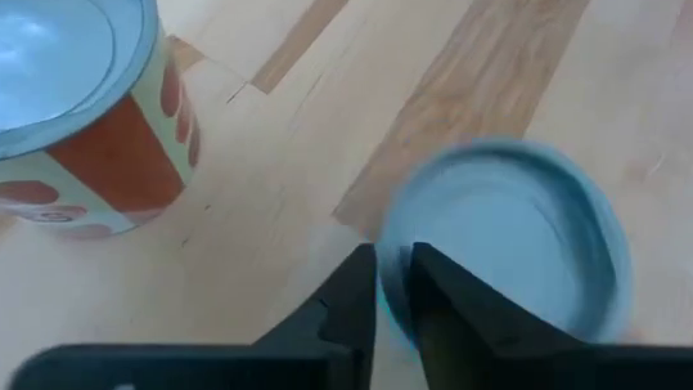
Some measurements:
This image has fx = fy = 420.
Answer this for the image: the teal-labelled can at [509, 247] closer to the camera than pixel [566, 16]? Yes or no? Yes
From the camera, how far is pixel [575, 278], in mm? Maybe 138 mm.
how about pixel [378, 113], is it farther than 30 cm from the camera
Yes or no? No
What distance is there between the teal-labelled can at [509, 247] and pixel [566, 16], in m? approx 0.120 m
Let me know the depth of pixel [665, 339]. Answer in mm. 143 mm or so.
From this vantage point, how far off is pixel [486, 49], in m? It's 0.173 m away.
